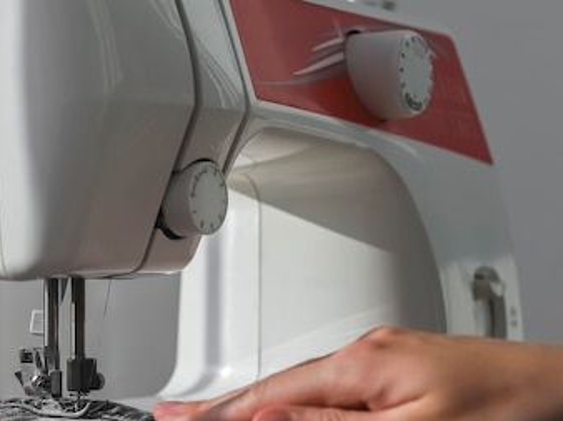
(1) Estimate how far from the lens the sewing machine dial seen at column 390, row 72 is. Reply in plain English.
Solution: 0.784 m from the camera.
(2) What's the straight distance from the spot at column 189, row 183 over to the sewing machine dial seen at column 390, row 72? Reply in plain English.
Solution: They're about 0.123 m apart.
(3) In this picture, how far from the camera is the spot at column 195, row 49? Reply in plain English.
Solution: It's roughly 0.712 m from the lens.
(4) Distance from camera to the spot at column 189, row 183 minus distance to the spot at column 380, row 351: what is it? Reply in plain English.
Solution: The gap is 0.096 m.
